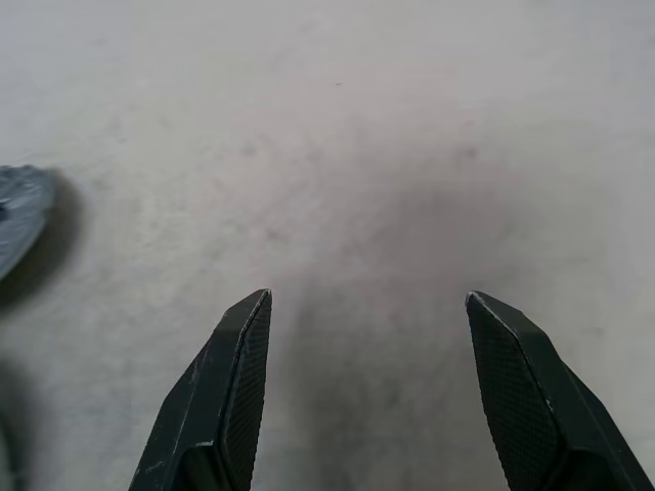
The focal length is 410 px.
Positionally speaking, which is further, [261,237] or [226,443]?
[261,237]

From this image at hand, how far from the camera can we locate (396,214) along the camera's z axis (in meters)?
0.142

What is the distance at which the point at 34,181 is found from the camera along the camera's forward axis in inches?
5.56

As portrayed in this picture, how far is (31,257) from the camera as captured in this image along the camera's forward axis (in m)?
0.141

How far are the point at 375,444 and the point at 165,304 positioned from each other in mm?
75

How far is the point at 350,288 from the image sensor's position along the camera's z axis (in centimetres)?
12.8

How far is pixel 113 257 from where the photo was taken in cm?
13.8

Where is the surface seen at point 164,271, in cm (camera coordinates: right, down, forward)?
(-5.3, 0.9, 13.4)

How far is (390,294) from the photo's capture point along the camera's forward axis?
12.6 centimetres

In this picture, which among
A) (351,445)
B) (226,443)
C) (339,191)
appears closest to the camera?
(226,443)

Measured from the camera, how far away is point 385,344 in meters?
0.117

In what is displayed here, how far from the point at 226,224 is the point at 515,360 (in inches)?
4.03

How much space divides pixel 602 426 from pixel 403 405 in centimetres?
5.1

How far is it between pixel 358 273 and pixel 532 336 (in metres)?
0.061

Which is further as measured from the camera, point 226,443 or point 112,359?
point 112,359

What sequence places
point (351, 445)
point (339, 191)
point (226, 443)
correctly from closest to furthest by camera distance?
1. point (226, 443)
2. point (351, 445)
3. point (339, 191)

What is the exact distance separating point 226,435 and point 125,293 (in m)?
0.085

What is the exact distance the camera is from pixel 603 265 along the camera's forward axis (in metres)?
0.126

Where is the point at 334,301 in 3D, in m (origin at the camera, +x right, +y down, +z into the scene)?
(0.003, 0.018, 0.127)

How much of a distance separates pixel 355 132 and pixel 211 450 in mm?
131

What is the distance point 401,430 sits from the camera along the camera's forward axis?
10.3 centimetres

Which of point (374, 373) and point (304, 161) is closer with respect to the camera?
point (374, 373)

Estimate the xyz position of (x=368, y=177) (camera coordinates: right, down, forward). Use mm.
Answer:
(17, -25, 151)
